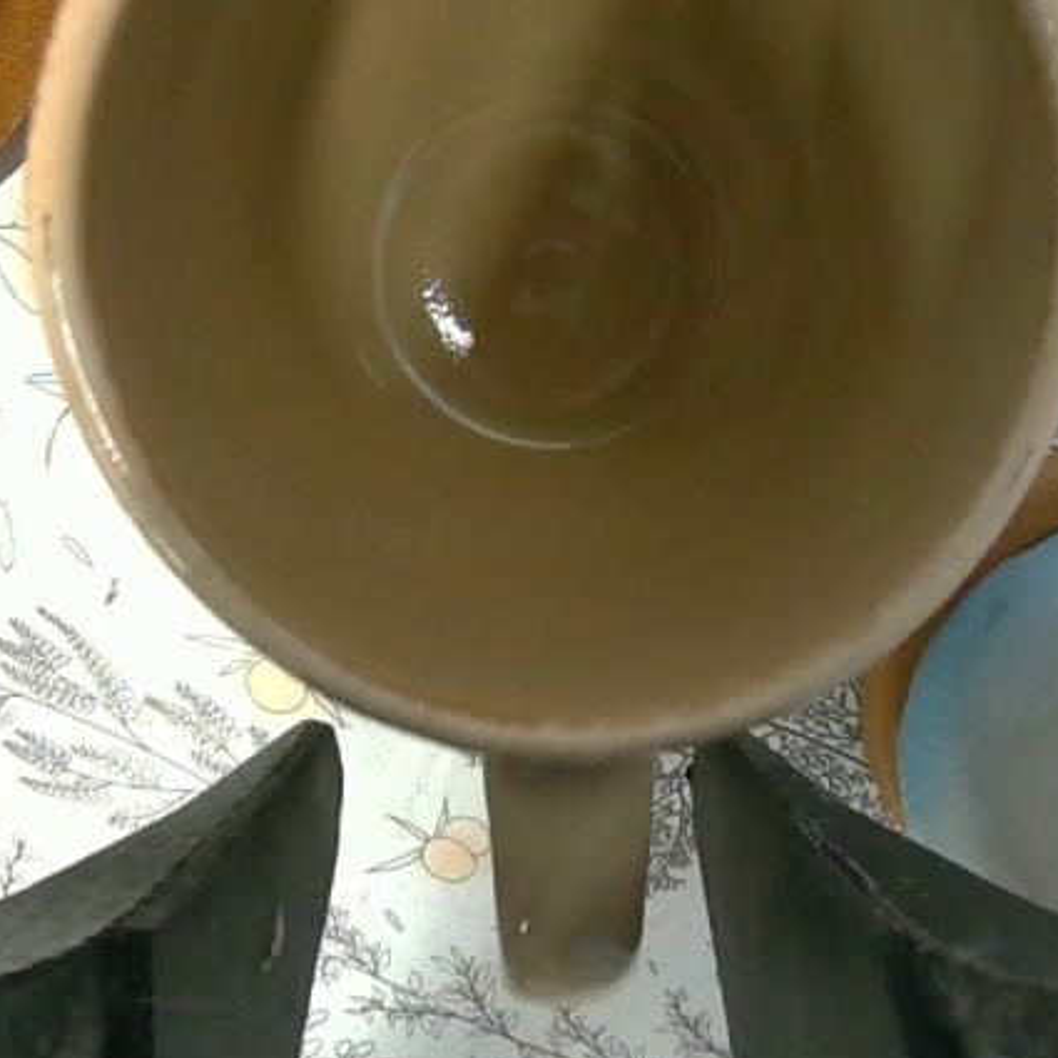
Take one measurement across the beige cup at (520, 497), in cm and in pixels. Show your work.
Physical size ≈ 7.3 cm
Endpoints: (120, 497), (1016, 497)
Apparent size = 1016 − 120 = 896 px
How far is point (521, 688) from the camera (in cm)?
9.6
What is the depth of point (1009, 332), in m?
0.088
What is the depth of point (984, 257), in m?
0.091
